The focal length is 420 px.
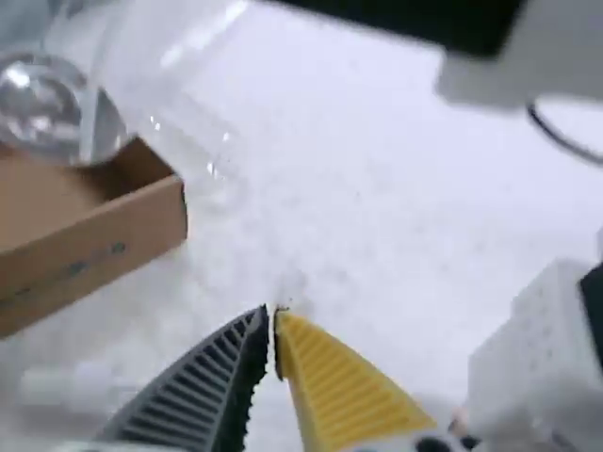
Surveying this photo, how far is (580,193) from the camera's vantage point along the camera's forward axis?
1.179ft

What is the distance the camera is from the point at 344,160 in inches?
13.82

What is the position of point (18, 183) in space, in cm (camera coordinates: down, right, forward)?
(-2.9, -18.9, 28.2)

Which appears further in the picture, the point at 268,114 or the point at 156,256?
the point at 268,114

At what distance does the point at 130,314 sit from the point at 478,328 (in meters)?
0.200

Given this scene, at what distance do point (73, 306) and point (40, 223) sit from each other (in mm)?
69

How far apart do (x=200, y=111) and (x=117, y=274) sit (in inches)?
7.31

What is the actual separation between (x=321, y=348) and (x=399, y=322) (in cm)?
14.8

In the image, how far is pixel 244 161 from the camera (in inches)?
13.14

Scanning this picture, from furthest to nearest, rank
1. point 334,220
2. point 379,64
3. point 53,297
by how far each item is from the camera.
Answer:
point 379,64, point 334,220, point 53,297

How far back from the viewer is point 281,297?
251 mm

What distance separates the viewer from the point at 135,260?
245 mm

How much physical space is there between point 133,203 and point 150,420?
158 mm

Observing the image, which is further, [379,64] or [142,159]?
[379,64]

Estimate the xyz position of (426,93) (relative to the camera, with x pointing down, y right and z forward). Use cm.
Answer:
(-14.2, 13.0, 45.2)

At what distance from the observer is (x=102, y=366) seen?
21.1 centimetres

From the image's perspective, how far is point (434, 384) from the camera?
0.743 ft

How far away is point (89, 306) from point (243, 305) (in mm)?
83

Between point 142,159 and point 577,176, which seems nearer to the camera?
point 142,159

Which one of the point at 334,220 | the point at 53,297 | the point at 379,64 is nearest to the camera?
the point at 53,297

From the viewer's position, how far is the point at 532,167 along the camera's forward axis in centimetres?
37.9

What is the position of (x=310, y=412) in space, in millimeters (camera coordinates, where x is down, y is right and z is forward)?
(40, 2, 91)

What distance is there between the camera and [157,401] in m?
0.088
